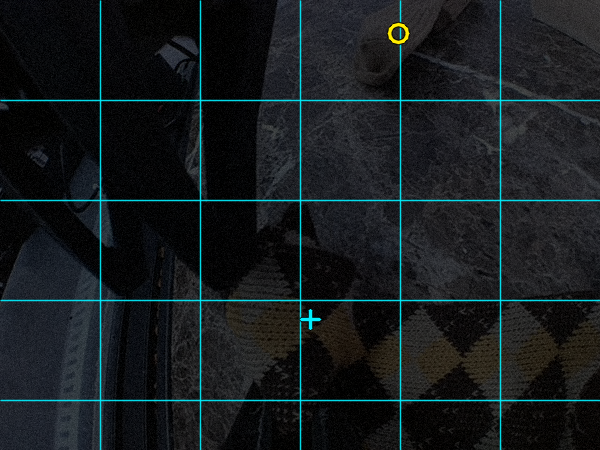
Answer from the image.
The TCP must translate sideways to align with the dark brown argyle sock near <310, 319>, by 0.5 cm right.
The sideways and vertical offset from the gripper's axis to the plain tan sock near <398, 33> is 6.2 cm right and 12.1 cm up.
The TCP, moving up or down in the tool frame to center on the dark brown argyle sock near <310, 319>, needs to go 3.2 cm up.
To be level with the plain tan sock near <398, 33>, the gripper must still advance 13.0 cm.
